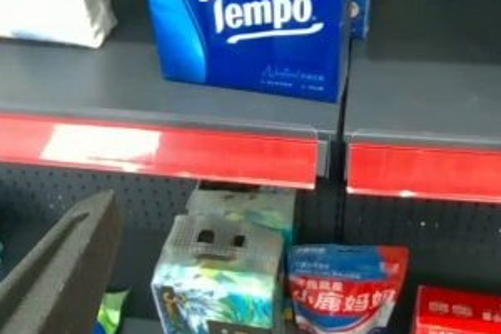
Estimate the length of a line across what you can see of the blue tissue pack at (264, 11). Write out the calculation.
Physical span ≈ 16.0 cm
Endpoints: (151, 11), (349, 11)
Span in the image = 349 - 151 = 198 px
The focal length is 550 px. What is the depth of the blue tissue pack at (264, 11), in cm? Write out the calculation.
Distance = focal length * physical span / span in the image = 550 * 16.0 / 198 = 44.4 cm
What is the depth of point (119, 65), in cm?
50.4
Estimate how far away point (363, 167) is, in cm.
43.2
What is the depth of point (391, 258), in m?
0.658
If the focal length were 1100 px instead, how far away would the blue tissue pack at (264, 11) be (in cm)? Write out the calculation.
Distance = focal length * physical span / span in the image = 1100 * 16.0 / 198 = 88.9 cm
